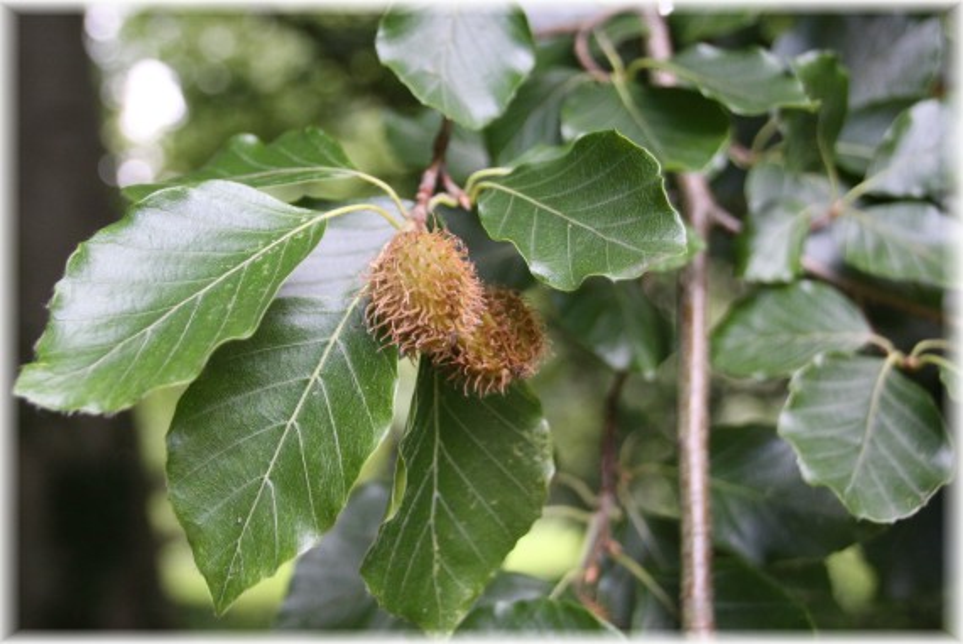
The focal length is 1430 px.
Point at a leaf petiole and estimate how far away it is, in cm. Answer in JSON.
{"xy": [357, 210], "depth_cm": 29.8}
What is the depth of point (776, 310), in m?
0.368
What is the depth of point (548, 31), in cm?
38.7
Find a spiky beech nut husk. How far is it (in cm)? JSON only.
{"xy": [423, 291], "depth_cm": 27.5}
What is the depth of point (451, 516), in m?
0.301
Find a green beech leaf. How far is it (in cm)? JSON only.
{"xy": [282, 421], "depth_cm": 27.0}
